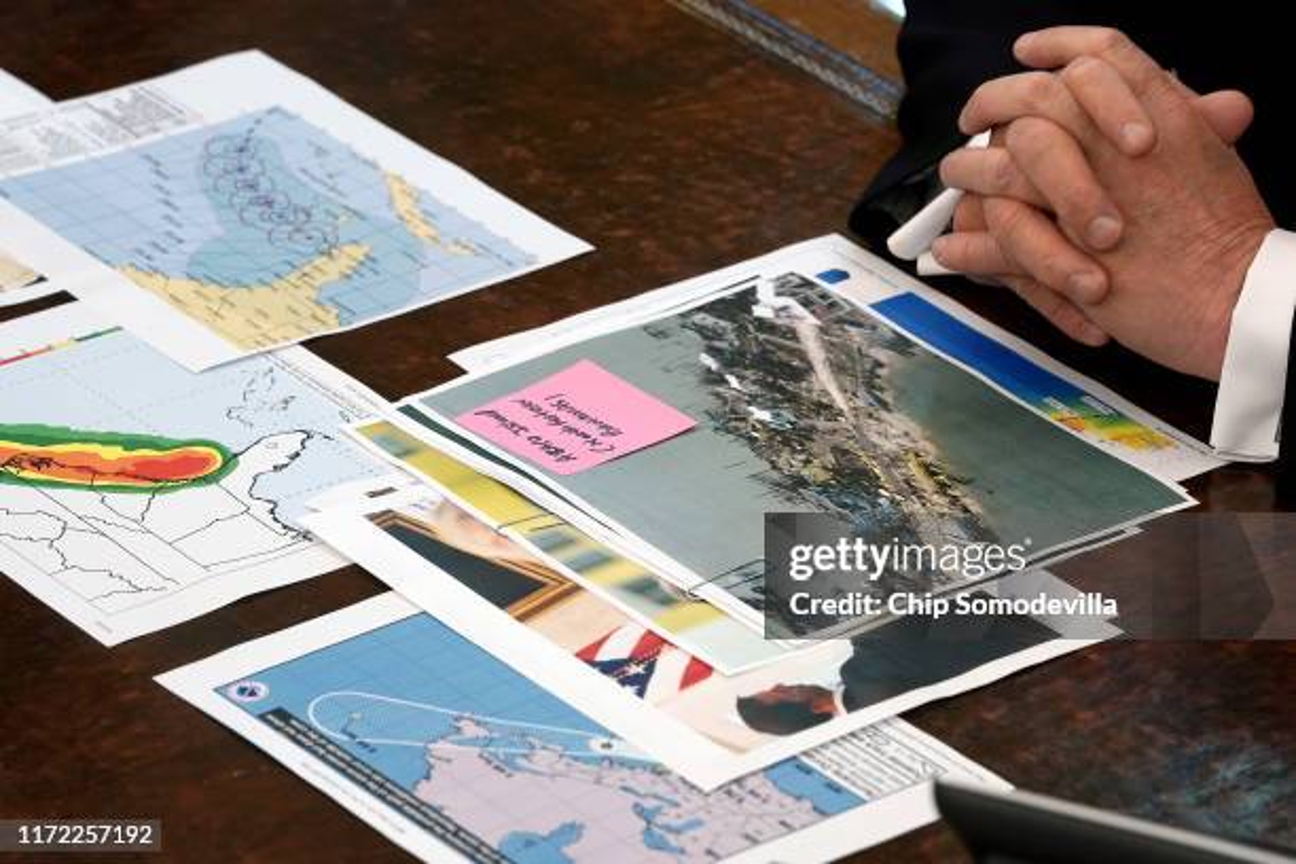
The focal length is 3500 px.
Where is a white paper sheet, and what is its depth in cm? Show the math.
Position in the image: (693, 710)
Opposite edges: (306, 519), (1112, 634)
Apparent size = √((1112 - 306)² + (634 - 519)²) = 814 px
Physical size ≈ 33.6 cm
Depth = focal length × physical size / apparent size = 3500 × 33.6 / 814 = 144.5 cm
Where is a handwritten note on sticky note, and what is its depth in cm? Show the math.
Position in the image: (577, 420)
Opposite edges: (458, 422), (691, 418)
Apparent size = √((691 - 458)² + (422 - 418)²) = 233 px
Physical size ≈ 10.7 cm
Depth = focal length × physical size / apparent size = 3500 × 10.7 / 233 = 160.7 cm
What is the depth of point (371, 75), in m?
1.937
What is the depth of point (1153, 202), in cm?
169.5
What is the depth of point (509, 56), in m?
1.966
